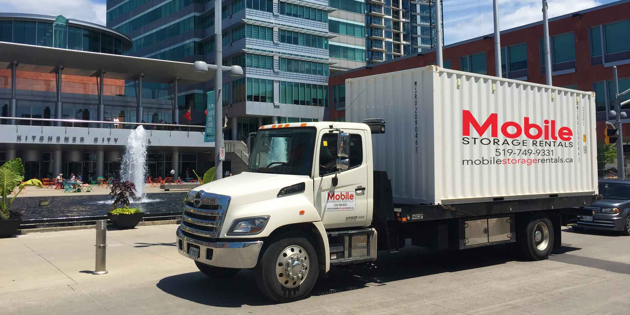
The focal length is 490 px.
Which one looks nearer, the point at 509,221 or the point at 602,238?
the point at 509,221

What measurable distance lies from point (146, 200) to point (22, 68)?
93.5 feet

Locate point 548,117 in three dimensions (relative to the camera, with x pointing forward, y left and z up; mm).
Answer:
(10633, -5108, 874)

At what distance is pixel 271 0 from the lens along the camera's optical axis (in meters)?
56.0

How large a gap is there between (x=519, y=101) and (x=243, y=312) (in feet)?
23.2

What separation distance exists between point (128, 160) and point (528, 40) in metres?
38.9

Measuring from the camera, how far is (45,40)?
50.5m

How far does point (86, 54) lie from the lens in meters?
42.0

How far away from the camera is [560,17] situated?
3962 centimetres

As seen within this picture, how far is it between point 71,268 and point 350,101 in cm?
654

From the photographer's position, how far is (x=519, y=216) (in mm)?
10383

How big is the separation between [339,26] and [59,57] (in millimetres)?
39807

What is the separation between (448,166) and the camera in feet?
28.7

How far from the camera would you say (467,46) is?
46.9m

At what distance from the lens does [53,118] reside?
47.6 m

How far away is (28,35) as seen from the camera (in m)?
50.1

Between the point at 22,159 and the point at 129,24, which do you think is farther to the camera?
the point at 129,24

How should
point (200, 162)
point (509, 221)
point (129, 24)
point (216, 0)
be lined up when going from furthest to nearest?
point (129, 24) > point (200, 162) > point (216, 0) > point (509, 221)

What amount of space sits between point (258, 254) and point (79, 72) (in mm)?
47897

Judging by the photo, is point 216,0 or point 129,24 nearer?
point 216,0

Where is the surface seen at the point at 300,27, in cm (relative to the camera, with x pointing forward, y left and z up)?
(5869, 179, 1574)

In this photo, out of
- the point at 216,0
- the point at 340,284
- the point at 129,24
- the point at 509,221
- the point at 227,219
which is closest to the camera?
the point at 227,219

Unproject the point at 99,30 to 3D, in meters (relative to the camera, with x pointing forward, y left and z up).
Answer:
(54.50, 24.15, 14.22)
